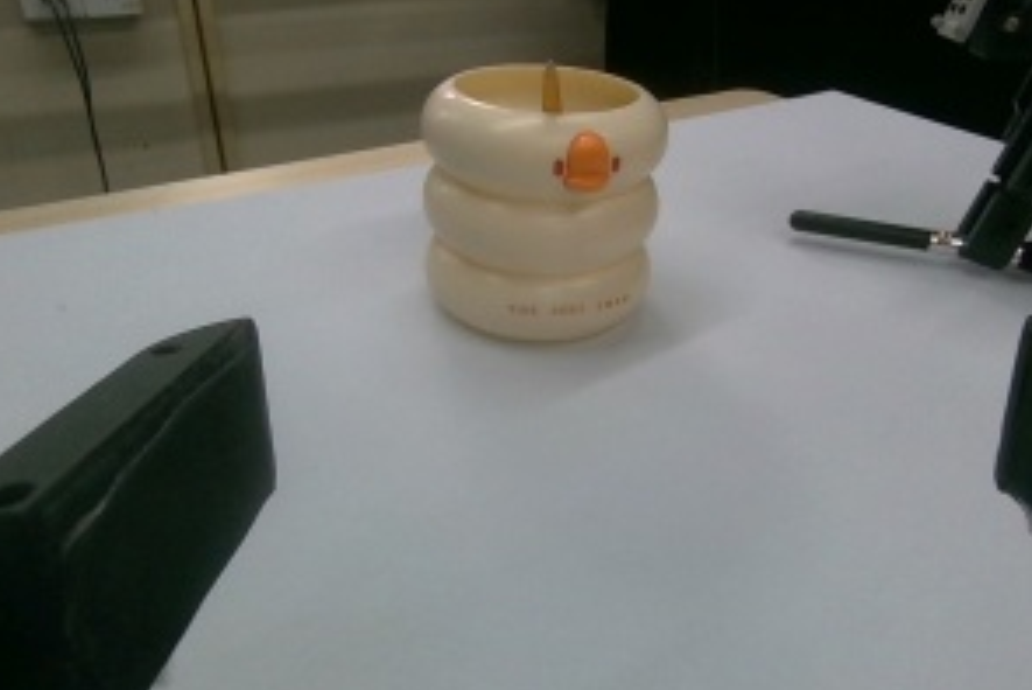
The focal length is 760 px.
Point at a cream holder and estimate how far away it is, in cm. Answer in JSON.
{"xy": [543, 134], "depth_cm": 27.9}
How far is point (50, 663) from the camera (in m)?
0.057
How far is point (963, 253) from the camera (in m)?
0.397
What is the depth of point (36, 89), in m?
1.231
